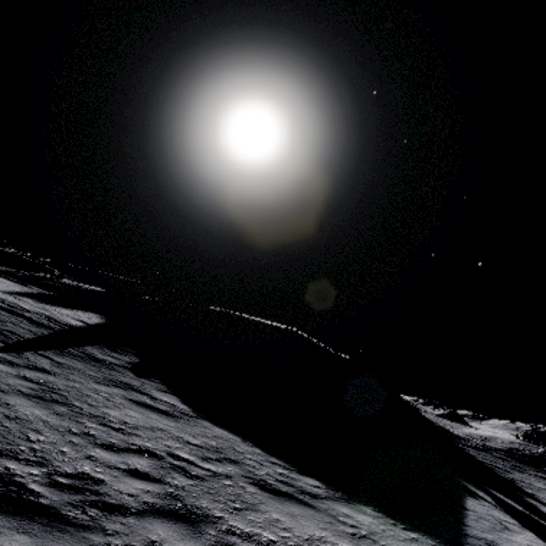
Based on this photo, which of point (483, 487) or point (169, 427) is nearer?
point (169, 427)

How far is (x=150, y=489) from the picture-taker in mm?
6150

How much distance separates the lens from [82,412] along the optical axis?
855 cm

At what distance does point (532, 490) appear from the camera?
63.8 ft

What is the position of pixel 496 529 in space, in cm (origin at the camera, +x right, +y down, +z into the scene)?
(553, 639, 997)

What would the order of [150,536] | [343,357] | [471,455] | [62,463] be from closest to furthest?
[150,536], [62,463], [471,455], [343,357]

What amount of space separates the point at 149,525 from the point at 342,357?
32.2 meters

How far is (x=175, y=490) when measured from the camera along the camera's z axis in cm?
636

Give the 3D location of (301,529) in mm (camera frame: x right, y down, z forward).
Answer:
(430, 3815, 6330)

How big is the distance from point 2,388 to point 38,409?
960mm

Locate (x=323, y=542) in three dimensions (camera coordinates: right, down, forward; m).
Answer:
(0.73, 3.90, 6.09)

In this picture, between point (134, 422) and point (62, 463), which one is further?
point (134, 422)

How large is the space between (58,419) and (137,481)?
2.21 meters

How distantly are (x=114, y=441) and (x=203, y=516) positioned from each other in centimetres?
246

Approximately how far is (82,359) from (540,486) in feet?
78.8

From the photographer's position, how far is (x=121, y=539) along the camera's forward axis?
4.66 m

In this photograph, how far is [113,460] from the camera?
6770mm

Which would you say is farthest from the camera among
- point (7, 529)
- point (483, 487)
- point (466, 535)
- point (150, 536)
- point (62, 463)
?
point (483, 487)

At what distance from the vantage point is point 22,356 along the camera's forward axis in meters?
11.2

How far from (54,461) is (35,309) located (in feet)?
49.9

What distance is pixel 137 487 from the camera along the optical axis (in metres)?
6.07

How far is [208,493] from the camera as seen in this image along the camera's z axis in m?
6.62

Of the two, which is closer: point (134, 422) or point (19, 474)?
point (19, 474)
